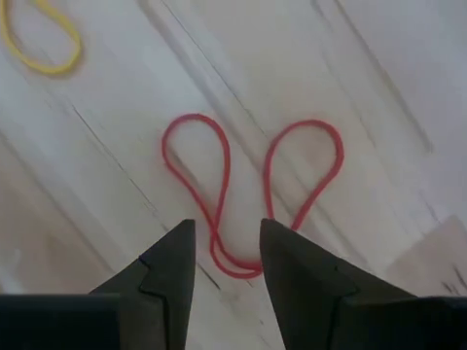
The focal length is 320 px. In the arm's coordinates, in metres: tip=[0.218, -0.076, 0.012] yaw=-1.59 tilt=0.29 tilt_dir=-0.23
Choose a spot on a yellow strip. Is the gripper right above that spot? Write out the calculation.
Yellow strip: pixel (47, 69)
Spot straight below the gripper: (219, 214)
Error right in the picture ≈ -0.071 m
Error up in the picture ≈ 0.061 m
Picture right, in the arm's axes = (cos(yaw), sin(yaw)) = (cos(-1.59), sin(-1.59)) = (-0.019, -1.000)
Picture up, in the arm's axes = (-sin(yaw), cos(yaw)) = (1.000, -0.019)
Move = error right × picture right + error up × picture up = -0.071 × (-0.019, -1.000) + 0.061 × (1.000, -0.019) = (0.062, 0.070) m
New position = tip + move = (0.218, -0.076) + (0.062, 0.070) = (0.280, -0.006) m
Distance to move = √(0.062² + 0.070²) = 0.094 m
Lined up (within 0.02 m)? 0.094 ≥ 0.02, so no
